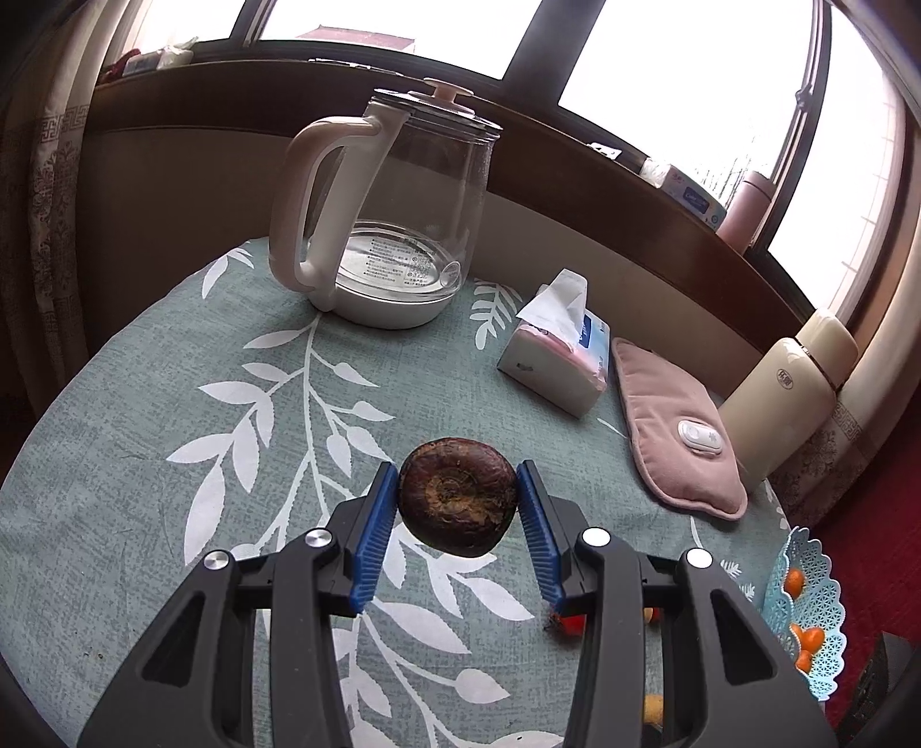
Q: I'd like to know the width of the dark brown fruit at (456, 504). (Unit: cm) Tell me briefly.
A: The real width of the dark brown fruit at (456, 504) is roughly 4 centimetres.
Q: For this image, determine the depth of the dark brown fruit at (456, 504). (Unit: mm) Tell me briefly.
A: The dark brown fruit at (456, 504) lies at roughly 108 millimetres from the camera.
